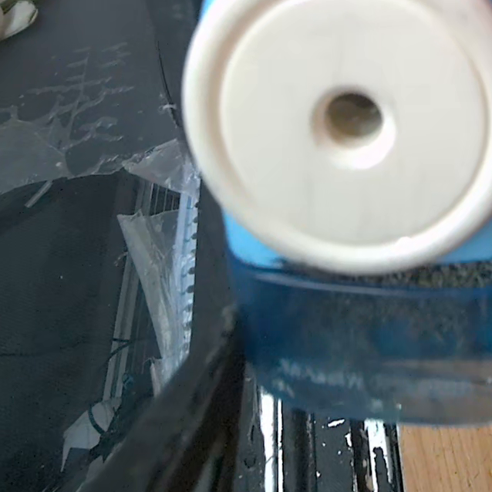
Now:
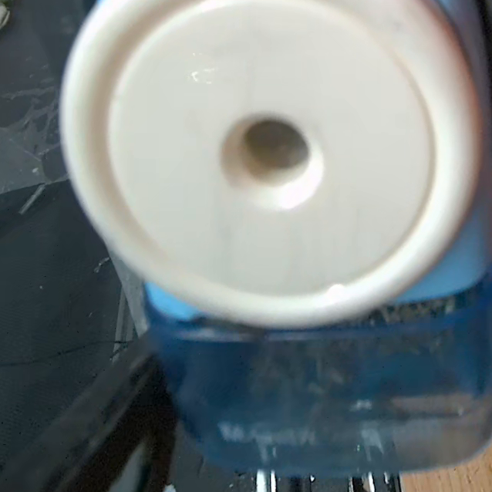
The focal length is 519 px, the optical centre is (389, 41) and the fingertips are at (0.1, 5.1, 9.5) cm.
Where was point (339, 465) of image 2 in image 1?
[379, 413]
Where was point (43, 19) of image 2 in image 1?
[159, 6]
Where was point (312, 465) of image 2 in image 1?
[356, 410]
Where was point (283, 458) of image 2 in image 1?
[331, 399]
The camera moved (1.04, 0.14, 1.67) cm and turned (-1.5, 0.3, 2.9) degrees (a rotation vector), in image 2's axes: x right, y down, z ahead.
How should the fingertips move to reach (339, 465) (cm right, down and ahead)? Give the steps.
In image 1: (379, 413)
Lens distortion: small
Without the rotation = (379, 413) rotated by (1.5, -0.3, -2.9) degrees = (395, 393)
Disparity in y = 393 - 465 = -72 px
Pixels from centre = 393 - 41 = 352 px
Depth = (focal length * move down - pixels from centre * move ahead) / disparity = (519 * 0.14 - 352 * 1.67) / (-72) = (72.66 - 587.84) / (-72) = -515.18 / (-72) = 7.2 cm
Right of the camera ≈ -0.7 cm
Down from the camera ≈ 5.5 cm
From the fingertips = (right, down, depth) - fingertips = (-0.7, 5.5, 7.2) - (0.1, 5.1, 9.5) = (-0.8, 0.4, -2.3) cm
Between the fingers? yes
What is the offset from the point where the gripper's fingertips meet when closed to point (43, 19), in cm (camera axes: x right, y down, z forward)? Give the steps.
In image 1: (159, 6)
Lens distortion: small
Without the rotation = (159, 6) rotated by (1.5, -0.3, -2.9) degrees = (153, 4)
Disparity in x = 153 - 43 = 110 px
Pixels from centre = 153 - 389 = -236 px
Depth = (focal length * move right - pixels from centre * move ahead) / disparity = (519 * 1.04 - (-236) * 1.67) / 110 = (539.76 - (-394.12)) / 110 = 933.88 / 110 = 8.5 cm
Right of the camera = (x - centre x) * depth / focal length = (43 - 389) * 8.5 / 519 = -5.7 cm
Down from the camera = (y - centre y) * depth / focal length = (19 - 41) * 8.5 / 519 = -0.4 cm
From the fingertips = (right, down, depth) - fingertips = (-5.7, -0.4, 8.5) - (0.1, 5.1, 9.5) = (-5.8, -5.5, -1.0) cm
Between the fingers? no
